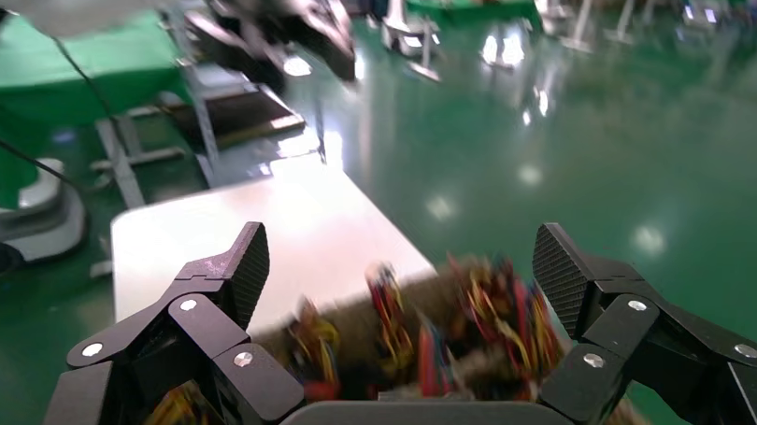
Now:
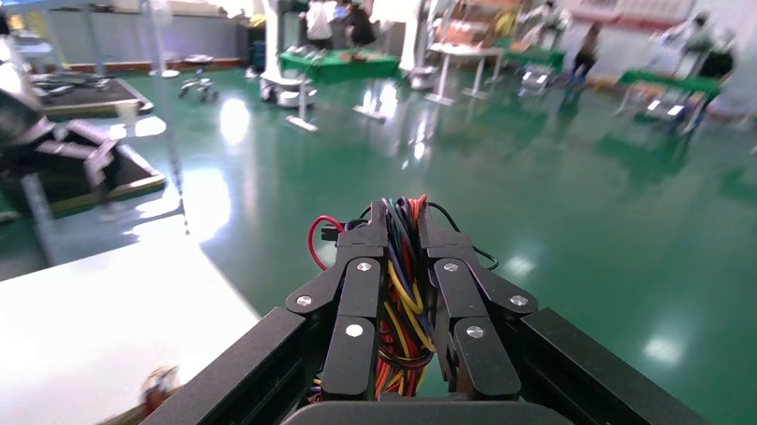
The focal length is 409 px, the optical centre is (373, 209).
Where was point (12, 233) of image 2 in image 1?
[182, 166]
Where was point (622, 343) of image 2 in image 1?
out of view
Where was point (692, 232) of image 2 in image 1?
out of view
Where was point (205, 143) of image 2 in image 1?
[327, 89]
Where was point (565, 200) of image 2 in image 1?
[735, 161]
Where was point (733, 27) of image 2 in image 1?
out of view
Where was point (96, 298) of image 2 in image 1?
[269, 215]
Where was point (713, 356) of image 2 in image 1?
out of view
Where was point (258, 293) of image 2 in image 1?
hidden
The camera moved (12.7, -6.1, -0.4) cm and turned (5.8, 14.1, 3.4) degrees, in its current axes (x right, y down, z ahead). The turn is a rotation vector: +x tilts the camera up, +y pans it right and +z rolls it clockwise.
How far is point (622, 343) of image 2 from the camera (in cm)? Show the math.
Match in image 1: out of view, so can't triangulate
Estimated depth ≈ 172.7 cm
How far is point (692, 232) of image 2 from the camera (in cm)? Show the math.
Match in image 1: out of view, so can't triangulate
Estimated depth ≈ 258.1 cm
